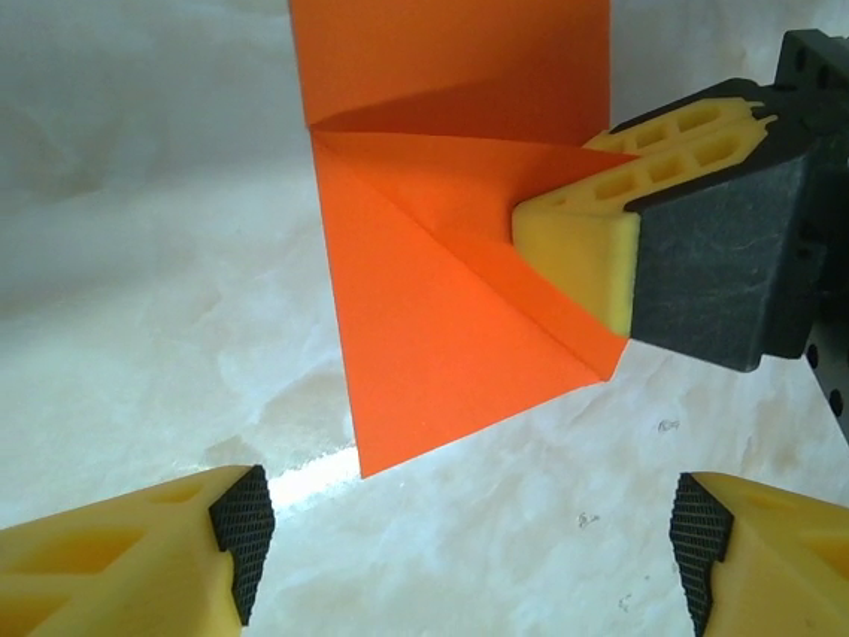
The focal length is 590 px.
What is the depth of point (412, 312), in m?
0.168
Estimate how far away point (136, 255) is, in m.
0.126
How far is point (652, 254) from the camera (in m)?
0.130
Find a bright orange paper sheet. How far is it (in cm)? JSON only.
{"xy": [452, 41], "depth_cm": 16.2}
